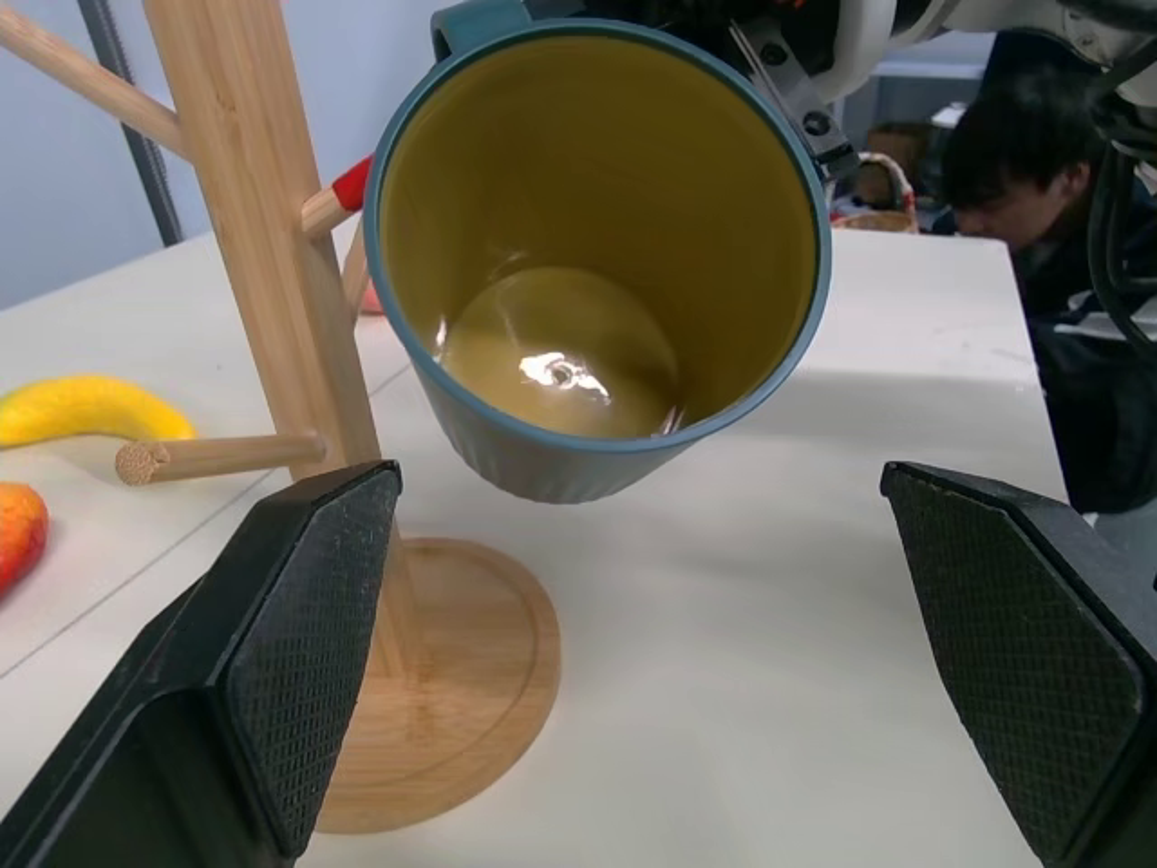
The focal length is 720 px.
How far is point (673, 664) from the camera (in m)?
0.264
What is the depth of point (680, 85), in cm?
14.0
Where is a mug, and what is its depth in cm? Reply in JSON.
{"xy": [597, 254], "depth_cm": 18.4}
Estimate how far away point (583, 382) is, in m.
0.186
